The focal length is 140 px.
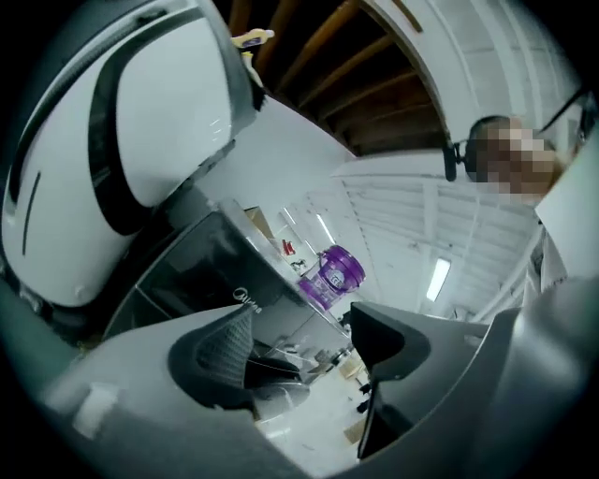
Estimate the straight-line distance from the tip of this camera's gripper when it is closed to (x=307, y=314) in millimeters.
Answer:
116

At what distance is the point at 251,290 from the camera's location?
6.19 inches

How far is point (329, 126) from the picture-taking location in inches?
57.69

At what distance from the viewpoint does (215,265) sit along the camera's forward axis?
13.6 centimetres

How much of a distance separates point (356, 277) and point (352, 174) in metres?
2.00

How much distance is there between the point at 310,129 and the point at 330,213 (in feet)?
8.70

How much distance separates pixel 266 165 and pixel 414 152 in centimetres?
155.0

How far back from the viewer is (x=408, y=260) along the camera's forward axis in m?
2.40

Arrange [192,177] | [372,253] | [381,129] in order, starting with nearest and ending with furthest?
[192,177]
[381,129]
[372,253]

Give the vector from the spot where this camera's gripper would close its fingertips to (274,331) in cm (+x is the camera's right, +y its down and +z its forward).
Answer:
(-4.7, 8.6, 7.3)

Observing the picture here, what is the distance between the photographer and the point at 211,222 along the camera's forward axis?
12.7 cm

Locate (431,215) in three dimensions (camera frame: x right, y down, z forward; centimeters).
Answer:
(158.3, -25.1, 135.7)

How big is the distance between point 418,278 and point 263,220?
3136 millimetres

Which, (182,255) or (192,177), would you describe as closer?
(182,255)

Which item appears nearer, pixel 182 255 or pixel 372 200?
pixel 182 255

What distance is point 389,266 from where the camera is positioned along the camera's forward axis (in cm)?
309.1

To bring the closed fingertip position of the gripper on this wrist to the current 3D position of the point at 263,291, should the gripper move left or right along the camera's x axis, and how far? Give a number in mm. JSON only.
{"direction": "left", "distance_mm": 54}

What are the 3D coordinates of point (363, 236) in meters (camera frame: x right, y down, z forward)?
(1.518, -0.003, 3.297)

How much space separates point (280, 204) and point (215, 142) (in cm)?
137.2

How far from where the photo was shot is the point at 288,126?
51.68 inches

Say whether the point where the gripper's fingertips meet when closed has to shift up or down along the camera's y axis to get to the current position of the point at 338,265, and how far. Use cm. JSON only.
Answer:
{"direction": "down", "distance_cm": 3.2}

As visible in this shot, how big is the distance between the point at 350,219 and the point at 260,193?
2.38 meters

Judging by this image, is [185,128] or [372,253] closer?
[185,128]

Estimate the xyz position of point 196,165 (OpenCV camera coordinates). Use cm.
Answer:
(-28.2, -19.1, 30.6)

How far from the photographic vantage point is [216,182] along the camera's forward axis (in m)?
1.24

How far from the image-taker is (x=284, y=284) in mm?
175

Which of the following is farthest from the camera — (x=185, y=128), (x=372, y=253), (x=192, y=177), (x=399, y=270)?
(x=372, y=253)
